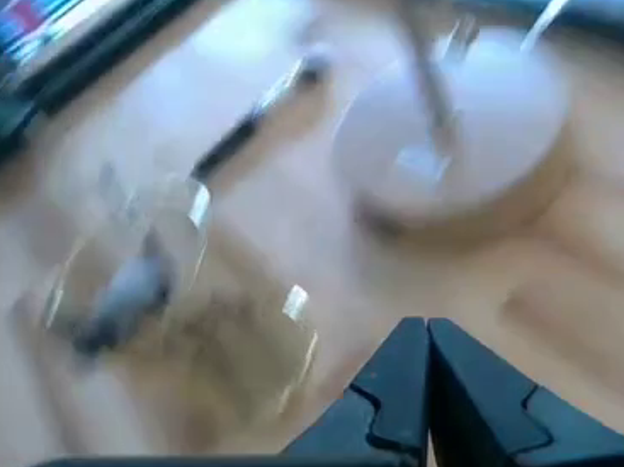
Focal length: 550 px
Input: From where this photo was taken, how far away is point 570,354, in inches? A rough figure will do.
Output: 9 in
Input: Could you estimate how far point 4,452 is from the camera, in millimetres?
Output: 360 mm
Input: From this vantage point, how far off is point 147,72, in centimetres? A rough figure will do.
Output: 58 cm
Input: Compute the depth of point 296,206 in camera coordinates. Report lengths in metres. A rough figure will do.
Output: 0.37 m
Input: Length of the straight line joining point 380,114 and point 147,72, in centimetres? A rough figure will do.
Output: 33 cm
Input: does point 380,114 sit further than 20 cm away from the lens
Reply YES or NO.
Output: YES
